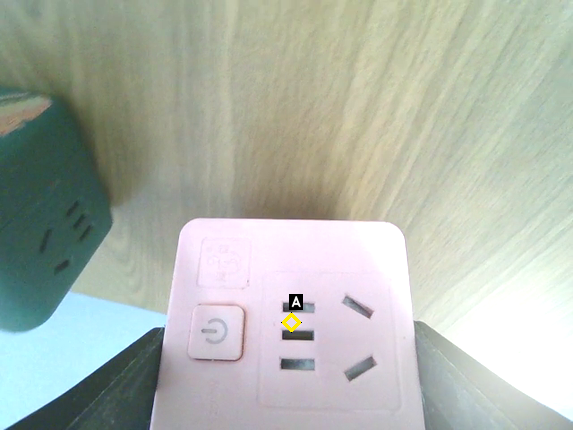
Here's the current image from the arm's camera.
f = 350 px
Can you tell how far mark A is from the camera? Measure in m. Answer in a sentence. Looking through the camera, mark A is about 0.081 metres away.
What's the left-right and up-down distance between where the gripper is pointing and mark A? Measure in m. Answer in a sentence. The lateral and vertical move bringing the gripper in line with mark A is 0.001 metres right and 0.015 metres up.
